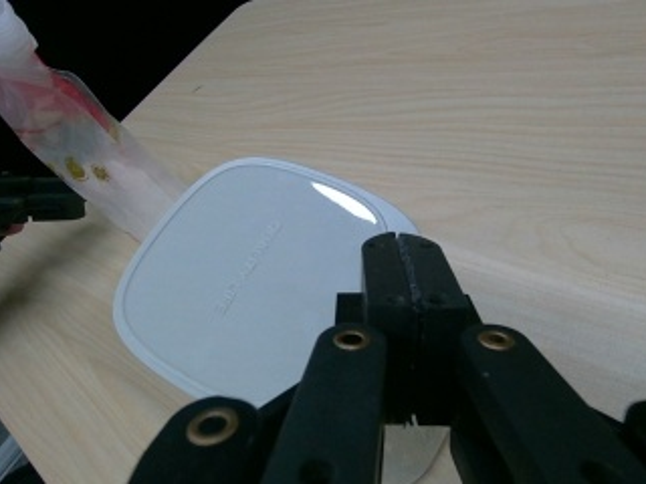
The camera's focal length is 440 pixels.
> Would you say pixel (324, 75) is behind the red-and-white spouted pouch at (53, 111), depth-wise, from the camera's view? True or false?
True
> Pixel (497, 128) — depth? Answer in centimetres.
It's roughly 29.4 centimetres from the lens.
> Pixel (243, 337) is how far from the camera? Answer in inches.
I'd estimate 6.5 inches.
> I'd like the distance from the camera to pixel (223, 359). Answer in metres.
Roughly 0.162 metres from the viewpoint.
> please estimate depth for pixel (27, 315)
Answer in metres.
About 0.419 metres.
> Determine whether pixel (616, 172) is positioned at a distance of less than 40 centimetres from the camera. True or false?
True
